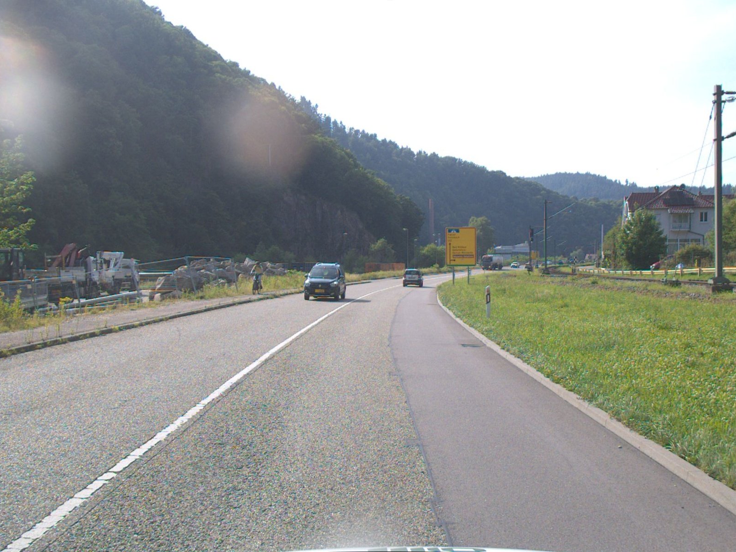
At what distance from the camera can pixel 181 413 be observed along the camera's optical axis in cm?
805

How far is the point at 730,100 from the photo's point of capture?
89.0 ft

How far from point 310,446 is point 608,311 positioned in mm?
16702

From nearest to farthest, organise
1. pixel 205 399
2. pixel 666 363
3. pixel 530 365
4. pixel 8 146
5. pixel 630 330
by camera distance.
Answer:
pixel 205 399 → pixel 666 363 → pixel 530 365 → pixel 630 330 → pixel 8 146

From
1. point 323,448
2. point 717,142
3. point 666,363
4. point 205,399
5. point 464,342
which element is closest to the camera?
point 323,448

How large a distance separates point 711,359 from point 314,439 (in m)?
6.73

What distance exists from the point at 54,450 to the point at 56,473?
0.83 m

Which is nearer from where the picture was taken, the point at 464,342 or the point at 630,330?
the point at 630,330

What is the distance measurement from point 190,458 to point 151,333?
12.2 meters

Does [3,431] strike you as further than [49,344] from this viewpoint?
No

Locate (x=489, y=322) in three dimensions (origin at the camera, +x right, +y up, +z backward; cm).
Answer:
(321, -117, -1955)

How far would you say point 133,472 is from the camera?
19.0 feet

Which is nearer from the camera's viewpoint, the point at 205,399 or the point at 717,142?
the point at 205,399

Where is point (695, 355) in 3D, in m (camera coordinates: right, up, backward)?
(4.97, -1.16, -11.16)

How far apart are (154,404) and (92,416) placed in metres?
0.90

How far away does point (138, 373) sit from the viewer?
11107mm

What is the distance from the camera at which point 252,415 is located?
8.17 m

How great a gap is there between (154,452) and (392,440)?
215 cm

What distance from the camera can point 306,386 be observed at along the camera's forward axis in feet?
34.0

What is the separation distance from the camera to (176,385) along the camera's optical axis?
1010 centimetres

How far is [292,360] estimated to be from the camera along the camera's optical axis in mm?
13060

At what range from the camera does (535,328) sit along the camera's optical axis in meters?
16.9

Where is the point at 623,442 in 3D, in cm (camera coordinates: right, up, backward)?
(240, -149, -694)
